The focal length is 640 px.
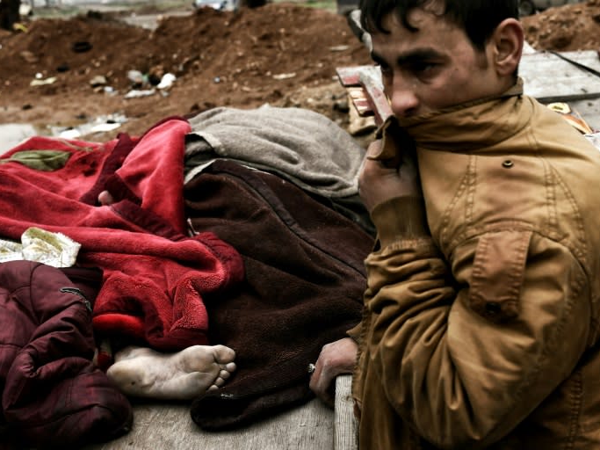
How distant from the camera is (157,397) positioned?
7.22 ft

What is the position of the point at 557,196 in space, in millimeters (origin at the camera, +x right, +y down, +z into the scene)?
(467, -52, 1174)

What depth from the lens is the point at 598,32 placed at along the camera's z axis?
20.9 ft

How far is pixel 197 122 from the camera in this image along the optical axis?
3757 mm

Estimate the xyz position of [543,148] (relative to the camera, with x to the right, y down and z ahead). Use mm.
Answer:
(476, -149, 1264)

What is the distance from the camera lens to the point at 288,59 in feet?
27.1

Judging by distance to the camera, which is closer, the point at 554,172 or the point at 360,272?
the point at 554,172

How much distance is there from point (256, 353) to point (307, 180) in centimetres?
117

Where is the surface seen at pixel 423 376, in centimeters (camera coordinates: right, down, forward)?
(24, 30, 126)

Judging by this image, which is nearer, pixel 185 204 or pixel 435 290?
pixel 435 290

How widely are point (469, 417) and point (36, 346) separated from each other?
1.40 m

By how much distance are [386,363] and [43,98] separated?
812cm

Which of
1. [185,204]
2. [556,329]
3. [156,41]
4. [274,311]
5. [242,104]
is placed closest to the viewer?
[556,329]

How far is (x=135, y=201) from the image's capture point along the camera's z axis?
3014 mm

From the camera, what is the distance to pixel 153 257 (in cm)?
264

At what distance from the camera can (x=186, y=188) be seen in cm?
311

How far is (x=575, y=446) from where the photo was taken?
52.0 inches

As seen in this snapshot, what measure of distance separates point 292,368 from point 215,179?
1169 millimetres

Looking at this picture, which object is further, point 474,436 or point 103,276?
point 103,276

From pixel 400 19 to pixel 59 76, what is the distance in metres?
8.74

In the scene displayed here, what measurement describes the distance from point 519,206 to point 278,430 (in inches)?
48.8

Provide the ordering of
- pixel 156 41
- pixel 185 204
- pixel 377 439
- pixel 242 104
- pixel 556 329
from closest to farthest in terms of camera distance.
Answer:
pixel 556 329 < pixel 377 439 < pixel 185 204 < pixel 242 104 < pixel 156 41

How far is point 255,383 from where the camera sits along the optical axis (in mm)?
2164
